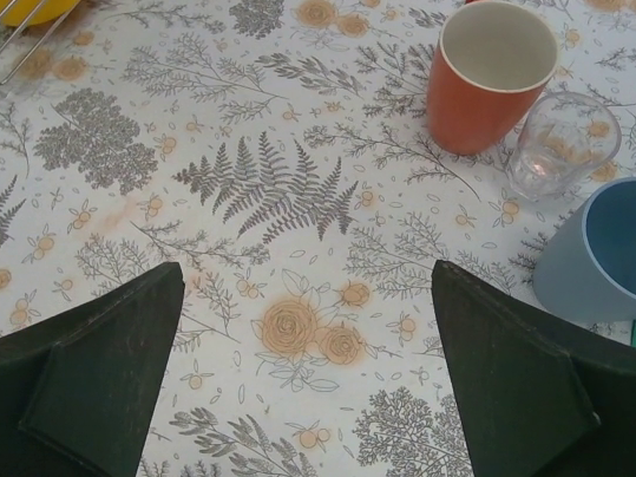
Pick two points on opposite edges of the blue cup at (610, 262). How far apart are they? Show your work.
Real span ~ 8.6 cm
Endpoints: (610, 183), (610, 320)
Span in the image = 320 - 183 = 137 px
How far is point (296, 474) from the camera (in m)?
0.307
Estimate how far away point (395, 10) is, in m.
0.467
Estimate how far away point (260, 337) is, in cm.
34.4
